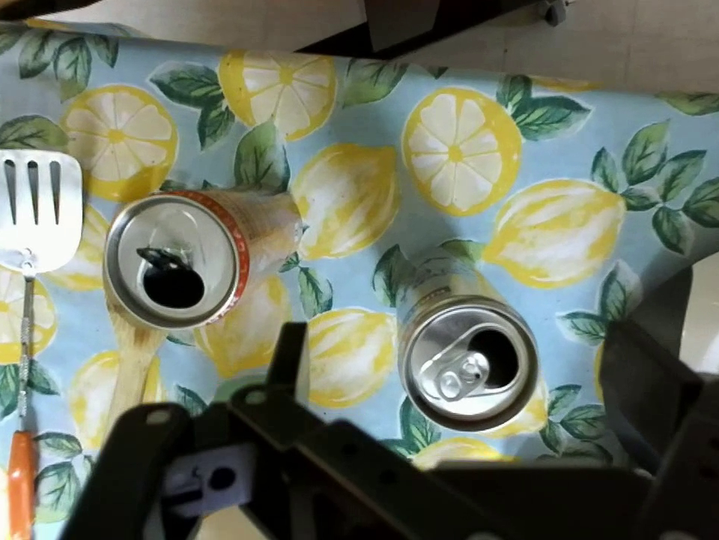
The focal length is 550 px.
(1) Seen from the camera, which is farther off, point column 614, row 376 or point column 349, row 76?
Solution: point column 349, row 76
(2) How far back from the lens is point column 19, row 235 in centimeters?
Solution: 36.3 centimeters, roughly.
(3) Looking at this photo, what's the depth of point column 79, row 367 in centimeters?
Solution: It's roughly 39.4 centimeters from the lens.
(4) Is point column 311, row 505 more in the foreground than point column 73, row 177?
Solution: Yes
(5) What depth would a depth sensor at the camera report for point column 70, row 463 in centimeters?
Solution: The depth is 41.0 centimeters.
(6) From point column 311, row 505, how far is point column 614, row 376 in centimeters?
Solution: Roughly 9.8 centimeters in a straight line.
